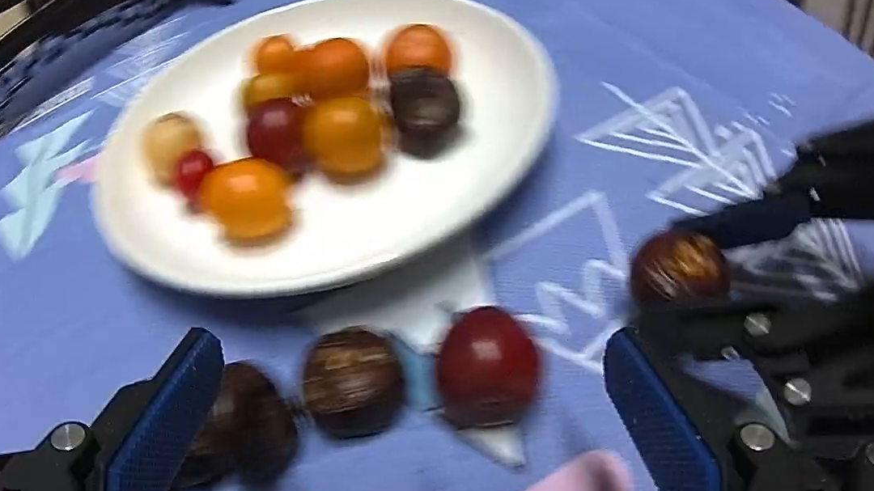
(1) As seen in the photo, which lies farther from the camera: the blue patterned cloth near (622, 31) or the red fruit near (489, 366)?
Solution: The blue patterned cloth.
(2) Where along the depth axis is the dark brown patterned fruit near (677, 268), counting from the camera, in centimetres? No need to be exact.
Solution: 15 cm.
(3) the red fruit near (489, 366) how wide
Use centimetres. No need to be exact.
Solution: 3 cm.
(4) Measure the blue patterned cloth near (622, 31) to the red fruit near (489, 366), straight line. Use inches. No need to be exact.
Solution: 11 in.
